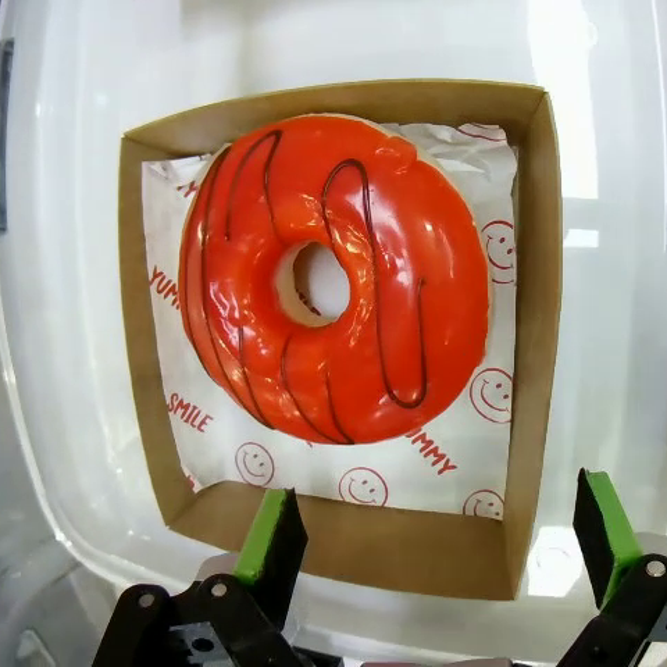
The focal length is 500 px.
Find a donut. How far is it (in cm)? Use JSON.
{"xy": [360, 375], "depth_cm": 12.8}
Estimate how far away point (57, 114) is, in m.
0.179
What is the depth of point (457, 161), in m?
0.133
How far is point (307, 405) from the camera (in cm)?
13.5
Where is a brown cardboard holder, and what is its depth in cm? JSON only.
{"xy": [400, 549], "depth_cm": 16.2}
